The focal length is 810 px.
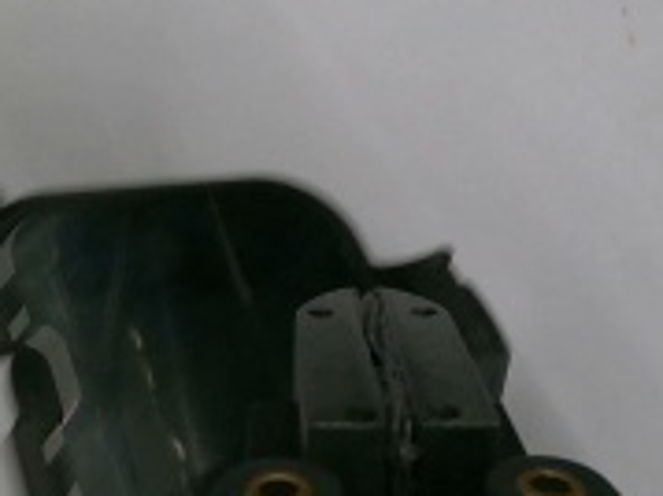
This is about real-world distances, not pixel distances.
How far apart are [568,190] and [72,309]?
7.36 inches

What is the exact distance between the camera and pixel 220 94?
0.295 m

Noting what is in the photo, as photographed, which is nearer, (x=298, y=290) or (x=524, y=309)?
(x=298, y=290)

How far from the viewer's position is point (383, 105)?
0.290 metres

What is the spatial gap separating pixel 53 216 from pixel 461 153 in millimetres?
176

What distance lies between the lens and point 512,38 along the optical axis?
0.304 metres

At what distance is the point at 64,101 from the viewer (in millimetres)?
295

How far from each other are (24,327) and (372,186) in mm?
162

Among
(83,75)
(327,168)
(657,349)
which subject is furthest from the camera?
(83,75)

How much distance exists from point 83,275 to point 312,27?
20.0 cm

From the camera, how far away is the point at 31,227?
12.9 centimetres

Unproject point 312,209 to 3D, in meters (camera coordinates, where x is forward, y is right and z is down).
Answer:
(0.133, -0.003, -0.006)

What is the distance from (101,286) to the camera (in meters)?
0.134

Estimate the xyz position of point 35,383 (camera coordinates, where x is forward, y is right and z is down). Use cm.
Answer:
(13.2, -5.0, 2.3)

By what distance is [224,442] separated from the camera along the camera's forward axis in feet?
0.435

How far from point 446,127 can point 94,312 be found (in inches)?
7.04

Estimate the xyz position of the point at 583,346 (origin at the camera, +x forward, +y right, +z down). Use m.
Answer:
(0.245, 0.076, 0.030)

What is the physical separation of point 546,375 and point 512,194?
0.064 meters

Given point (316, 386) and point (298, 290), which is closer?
point (316, 386)

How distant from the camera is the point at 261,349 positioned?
13.6 cm

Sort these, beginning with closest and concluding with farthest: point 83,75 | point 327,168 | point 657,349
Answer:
point 657,349
point 327,168
point 83,75

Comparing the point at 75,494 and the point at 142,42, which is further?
the point at 142,42

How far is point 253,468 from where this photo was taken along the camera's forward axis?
2.87 inches
